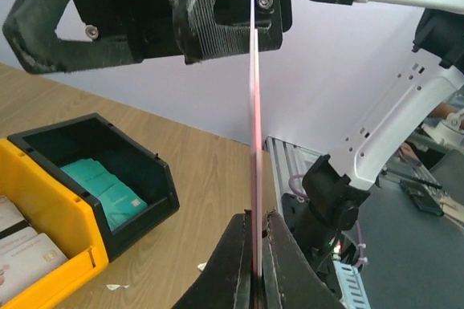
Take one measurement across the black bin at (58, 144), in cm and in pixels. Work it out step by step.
True size ≈ 18.3 cm
Edge pixels: (63, 122), (151, 228)
Size in the image = √((151 − 63)² + (228 − 122)²) = 138 px
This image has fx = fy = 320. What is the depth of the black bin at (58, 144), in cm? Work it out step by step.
Distance from the camera = focal length × true size / size in the image = 320 × 18.3 / 138 = 42.4 cm
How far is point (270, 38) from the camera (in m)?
0.137
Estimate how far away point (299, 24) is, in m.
0.646
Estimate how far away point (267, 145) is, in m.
0.753
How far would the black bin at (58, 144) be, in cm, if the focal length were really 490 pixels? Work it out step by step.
Distance from the camera = focal length × true size / size in the image = 490 × 18.3 / 138 = 65.0 cm
